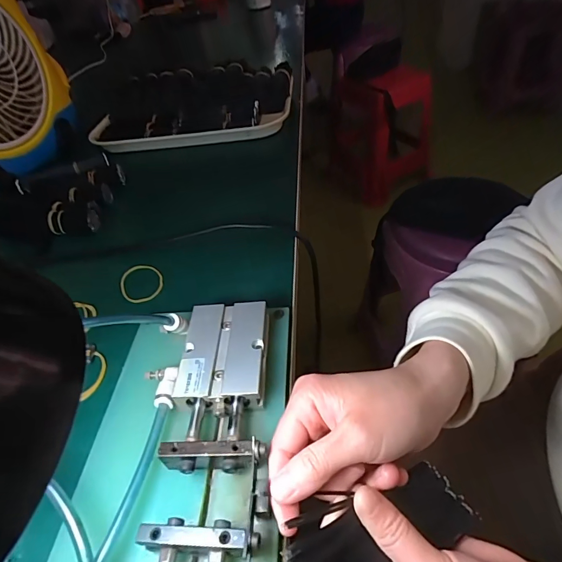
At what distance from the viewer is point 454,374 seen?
0.750ft

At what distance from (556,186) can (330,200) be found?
3.886 ft

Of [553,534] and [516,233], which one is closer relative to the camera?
[516,233]

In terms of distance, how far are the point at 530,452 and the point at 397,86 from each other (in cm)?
134.8

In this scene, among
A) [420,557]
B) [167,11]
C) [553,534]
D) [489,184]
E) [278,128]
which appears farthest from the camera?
[167,11]

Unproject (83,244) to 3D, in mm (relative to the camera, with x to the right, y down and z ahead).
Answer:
(-208, -39, 407)

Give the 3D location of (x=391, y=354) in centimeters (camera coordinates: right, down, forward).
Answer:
(27.1, 18.2, 95.0)

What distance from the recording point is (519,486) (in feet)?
1.436

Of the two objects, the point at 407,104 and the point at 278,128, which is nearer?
the point at 278,128

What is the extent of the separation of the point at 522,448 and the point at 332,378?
0.367 meters

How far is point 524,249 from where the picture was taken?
299mm

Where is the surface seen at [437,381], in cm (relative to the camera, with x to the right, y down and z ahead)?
(9.0, 5.8, 22.1)

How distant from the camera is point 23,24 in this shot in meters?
0.503

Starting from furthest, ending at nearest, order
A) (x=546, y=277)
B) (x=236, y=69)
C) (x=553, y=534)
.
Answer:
(x=236, y=69)
(x=553, y=534)
(x=546, y=277)

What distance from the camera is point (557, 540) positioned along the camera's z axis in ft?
1.310

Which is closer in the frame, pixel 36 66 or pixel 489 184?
pixel 36 66

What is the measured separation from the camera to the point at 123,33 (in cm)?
118.5

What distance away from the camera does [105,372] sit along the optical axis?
29.2 cm

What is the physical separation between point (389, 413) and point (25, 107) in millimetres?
602

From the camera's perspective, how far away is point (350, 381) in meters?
0.223

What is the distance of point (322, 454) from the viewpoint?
0.627 ft

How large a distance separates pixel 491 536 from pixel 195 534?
0.393 m
